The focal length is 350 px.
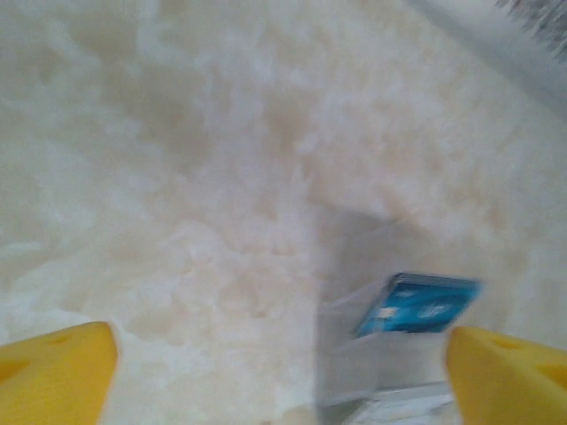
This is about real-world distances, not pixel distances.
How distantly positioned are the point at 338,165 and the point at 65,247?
8.05 inches

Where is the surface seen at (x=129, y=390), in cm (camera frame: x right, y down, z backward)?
(-8.0, 9.5, -18.7)

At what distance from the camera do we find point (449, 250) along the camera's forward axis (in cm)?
34.3

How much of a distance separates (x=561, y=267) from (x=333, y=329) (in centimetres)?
38.5

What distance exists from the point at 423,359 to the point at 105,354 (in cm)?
28.4

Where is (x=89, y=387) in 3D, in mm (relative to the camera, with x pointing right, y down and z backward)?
(-45, 42, -83)

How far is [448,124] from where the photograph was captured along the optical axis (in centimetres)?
38.2

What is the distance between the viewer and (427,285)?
0.216 meters

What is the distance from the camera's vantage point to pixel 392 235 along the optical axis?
12.09 inches

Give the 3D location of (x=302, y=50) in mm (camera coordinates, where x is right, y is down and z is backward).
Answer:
(21, -140, -294)

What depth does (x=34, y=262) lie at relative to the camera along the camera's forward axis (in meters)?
0.176

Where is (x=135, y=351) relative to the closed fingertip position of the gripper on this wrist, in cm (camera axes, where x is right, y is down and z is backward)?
(-7.9, 4.1, -9.8)

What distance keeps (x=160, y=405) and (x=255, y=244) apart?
0.360 ft

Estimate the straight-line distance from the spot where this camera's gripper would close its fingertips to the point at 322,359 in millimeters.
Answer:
170

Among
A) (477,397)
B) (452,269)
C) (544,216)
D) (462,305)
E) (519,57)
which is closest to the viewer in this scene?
(477,397)

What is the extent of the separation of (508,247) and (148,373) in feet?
1.311

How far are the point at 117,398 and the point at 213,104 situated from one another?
0.190 meters

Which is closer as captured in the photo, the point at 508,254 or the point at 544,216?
the point at 508,254

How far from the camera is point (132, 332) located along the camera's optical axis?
193mm

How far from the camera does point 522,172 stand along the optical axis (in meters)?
0.446

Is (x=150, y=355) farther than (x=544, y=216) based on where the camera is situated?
No

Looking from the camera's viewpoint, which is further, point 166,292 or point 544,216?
point 544,216

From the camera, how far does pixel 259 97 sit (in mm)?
263

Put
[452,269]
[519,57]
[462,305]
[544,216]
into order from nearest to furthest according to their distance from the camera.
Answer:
1. [462,305]
2. [452,269]
3. [544,216]
4. [519,57]

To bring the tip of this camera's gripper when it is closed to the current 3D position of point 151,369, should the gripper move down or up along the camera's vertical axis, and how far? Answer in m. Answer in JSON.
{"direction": "down", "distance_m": 0.052}

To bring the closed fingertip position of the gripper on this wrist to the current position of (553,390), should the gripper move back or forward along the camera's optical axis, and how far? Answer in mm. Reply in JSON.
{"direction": "back", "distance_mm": 33}

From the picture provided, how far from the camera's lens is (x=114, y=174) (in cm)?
20.3
